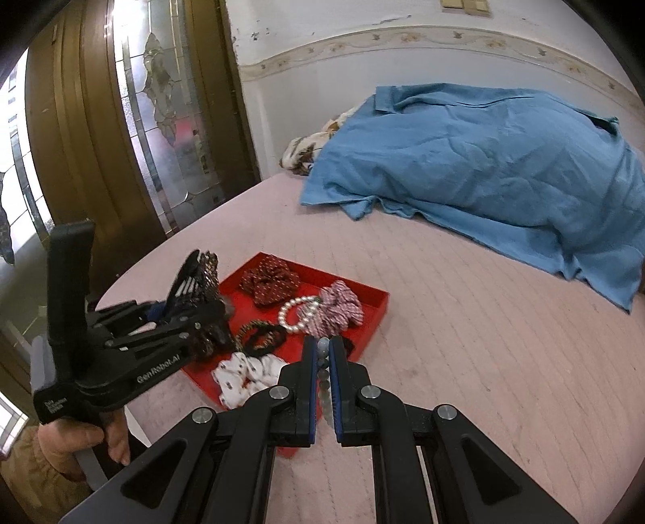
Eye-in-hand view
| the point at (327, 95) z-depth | 32.0 in |
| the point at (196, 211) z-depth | 39.9 in |
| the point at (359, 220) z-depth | 21.7 in |
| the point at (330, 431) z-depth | 8.6 in |
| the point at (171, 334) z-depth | 5.7 in |
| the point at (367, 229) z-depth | 20.4 in |
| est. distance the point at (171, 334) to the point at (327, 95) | 41.1 in |
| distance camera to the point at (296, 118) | 38.4 in |
